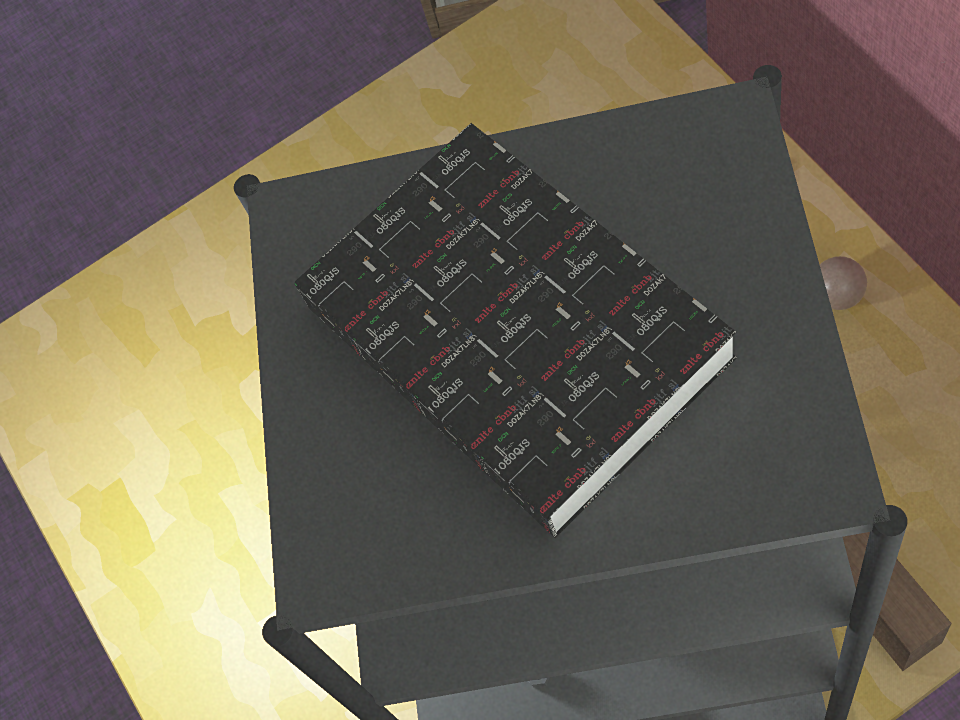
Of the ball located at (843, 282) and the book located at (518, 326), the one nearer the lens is the book.
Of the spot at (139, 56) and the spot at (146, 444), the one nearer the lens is the spot at (146, 444).
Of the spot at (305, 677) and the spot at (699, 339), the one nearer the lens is the spot at (699, 339).
